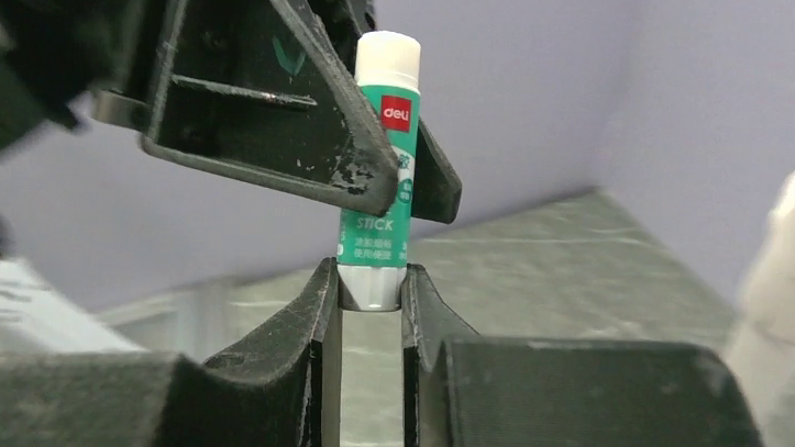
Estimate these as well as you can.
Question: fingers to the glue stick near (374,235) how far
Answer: Something like 26 mm.

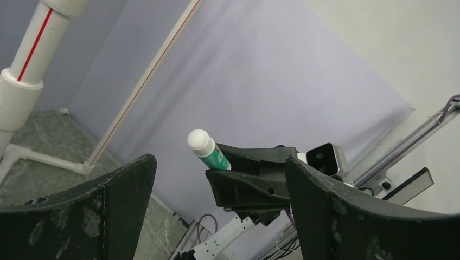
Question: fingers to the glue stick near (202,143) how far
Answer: Something like 35 mm.

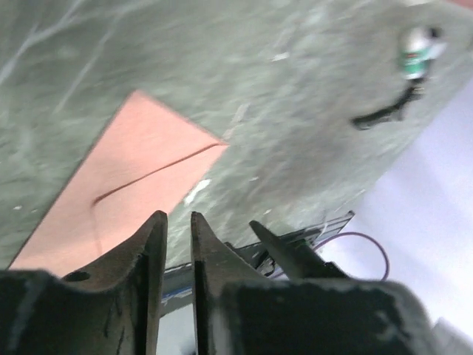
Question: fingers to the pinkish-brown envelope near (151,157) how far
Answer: Something like 88 mm.

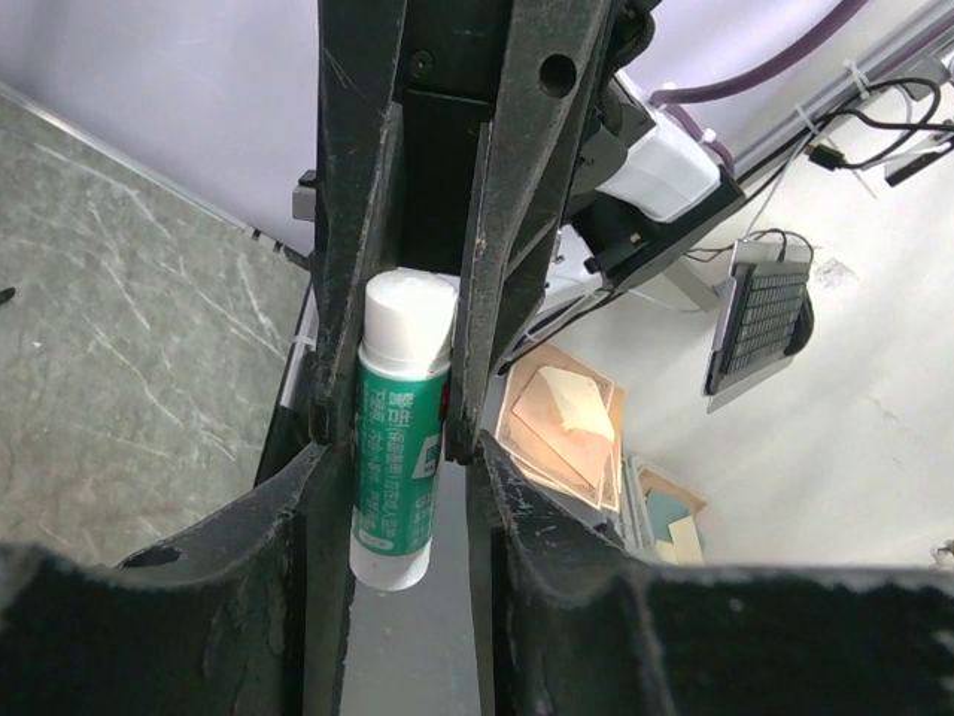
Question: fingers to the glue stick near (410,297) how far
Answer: Something like 47 mm.

